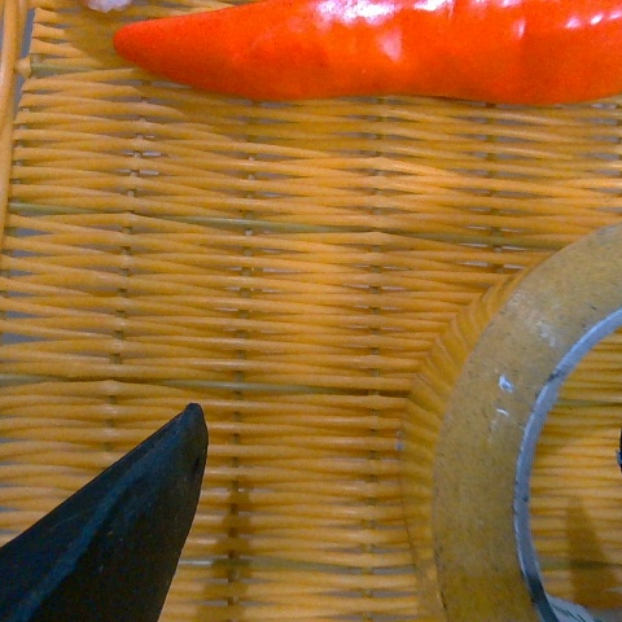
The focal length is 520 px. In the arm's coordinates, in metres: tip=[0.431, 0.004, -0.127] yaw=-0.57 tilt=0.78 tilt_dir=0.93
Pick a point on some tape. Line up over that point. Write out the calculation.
Tape: at (493, 429)
Spot straight below the gripper: (407, 426)
Offset right in the image ≈ 0.012 m
Offset up in the image ≈ -0.002 m
Image right, in the arm's axes = (cos(yaw), sin(yaw)) = (cos(-0.57), sin(-0.57)) = (0.842, -0.540)
Image up, in the arm's axes = (-sin(yaw), cos(yaw)) = (0.540, 0.842)
Move = offset right × image right + offset up × image up = 0.012 × (0.842, -0.540) + (-0.002) × (0.540, 0.842) = (0.009, -0.008) m
Target = tip + move = (0.431, 0.004) + (0.009, -0.008) = (0.440, -0.004) m
Distance to move = √(0.009² + (-0.008)²) = 0.012 m
Lined up already (within 0.02 m)? 0.012 < 0.02, so yes
